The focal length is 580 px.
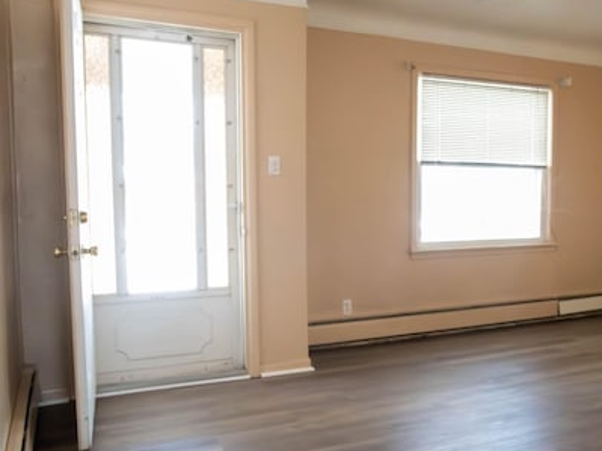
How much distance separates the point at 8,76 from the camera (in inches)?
128

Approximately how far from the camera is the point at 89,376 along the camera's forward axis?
297 centimetres

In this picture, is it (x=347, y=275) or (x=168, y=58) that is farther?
(x=347, y=275)

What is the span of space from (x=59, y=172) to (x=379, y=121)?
2387 mm

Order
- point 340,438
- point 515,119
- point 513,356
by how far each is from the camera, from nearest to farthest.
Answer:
1. point 340,438
2. point 513,356
3. point 515,119

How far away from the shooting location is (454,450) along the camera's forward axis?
2685 millimetres

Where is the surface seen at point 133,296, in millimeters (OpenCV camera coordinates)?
(-1028, 444, 3686)

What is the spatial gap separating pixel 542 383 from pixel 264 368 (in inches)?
71.8

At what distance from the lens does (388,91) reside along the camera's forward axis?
4.65 m

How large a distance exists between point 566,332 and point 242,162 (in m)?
3.23

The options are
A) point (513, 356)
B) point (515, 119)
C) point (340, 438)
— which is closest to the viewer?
point (340, 438)

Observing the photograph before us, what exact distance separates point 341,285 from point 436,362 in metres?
0.97

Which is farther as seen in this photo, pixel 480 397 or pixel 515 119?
pixel 515 119

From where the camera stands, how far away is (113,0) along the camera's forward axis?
3507 mm

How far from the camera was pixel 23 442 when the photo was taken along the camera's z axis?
2.51 m

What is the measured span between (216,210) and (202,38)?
108 centimetres

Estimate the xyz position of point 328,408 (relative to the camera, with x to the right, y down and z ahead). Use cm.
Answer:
(16, 104, 326)

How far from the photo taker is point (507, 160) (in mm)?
5130

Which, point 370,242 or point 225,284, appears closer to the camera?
point 225,284

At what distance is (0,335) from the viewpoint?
2.43 metres

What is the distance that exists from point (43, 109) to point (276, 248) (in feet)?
5.16

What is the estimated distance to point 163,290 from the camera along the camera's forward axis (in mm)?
3760

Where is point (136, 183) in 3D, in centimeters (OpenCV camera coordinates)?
(-100, -26, 368)
